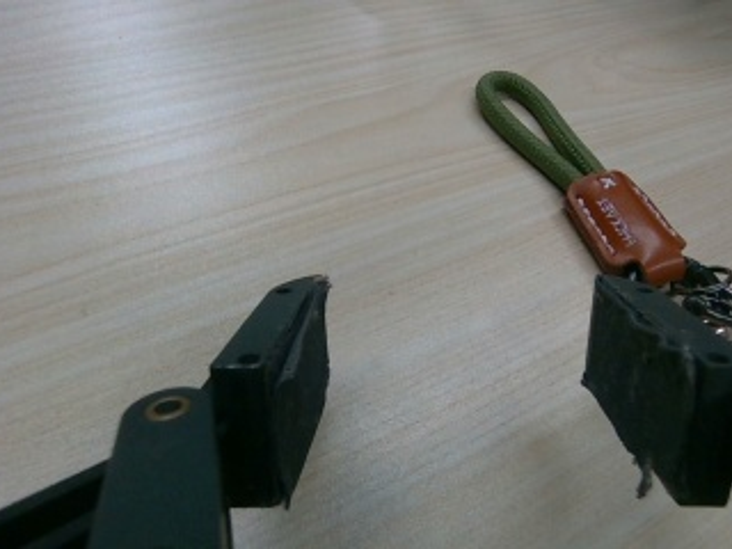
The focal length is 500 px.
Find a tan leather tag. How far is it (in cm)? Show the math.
Pixel: (602, 193)
Edge pixels: (580, 178), (666, 283)
Size in the image = sqrt((666 - 580)^2 + (283 - 178)^2) = 136 px
Real size: about 4.2 cm
Depth = focal length * real size / size in the image = 500 * 4.2 / 136 = 15.4 cm
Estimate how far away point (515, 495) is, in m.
0.107
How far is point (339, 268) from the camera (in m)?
0.137
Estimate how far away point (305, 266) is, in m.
0.136
